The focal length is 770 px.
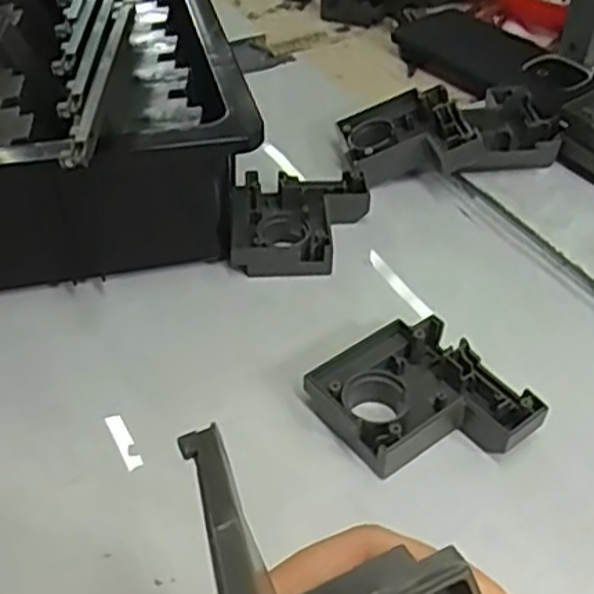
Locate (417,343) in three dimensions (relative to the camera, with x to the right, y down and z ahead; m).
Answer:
(0.060, 0.023, 0.385)

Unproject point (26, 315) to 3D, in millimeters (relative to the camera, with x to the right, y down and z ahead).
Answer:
(-146, 10, 418)

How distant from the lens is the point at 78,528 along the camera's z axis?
1.045ft

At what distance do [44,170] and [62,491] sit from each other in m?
0.150

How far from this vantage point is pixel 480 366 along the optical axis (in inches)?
14.63

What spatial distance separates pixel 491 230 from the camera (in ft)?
1.564

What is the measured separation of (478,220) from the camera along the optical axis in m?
0.483

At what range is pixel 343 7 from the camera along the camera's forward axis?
728 mm

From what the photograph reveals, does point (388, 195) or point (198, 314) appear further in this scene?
point (388, 195)

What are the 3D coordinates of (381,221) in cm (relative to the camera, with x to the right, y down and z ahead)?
(5.3, -4.7, 48.3)

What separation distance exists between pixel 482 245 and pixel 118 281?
0.215 m

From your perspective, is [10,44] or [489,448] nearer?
[489,448]

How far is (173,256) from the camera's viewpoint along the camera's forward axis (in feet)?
1.475

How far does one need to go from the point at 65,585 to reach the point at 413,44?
521 mm

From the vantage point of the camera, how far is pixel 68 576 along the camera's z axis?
301mm

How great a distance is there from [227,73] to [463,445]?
0.798 ft

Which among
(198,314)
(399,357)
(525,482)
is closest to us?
(525,482)

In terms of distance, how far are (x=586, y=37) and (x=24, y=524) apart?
1.786 ft

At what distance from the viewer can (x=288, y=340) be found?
0.406 meters

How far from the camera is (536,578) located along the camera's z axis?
306 millimetres

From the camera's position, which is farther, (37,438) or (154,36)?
(154,36)

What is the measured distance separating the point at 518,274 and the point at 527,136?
130 millimetres

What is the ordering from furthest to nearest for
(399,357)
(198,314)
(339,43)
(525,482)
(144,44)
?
(339,43) > (144,44) > (198,314) > (399,357) > (525,482)
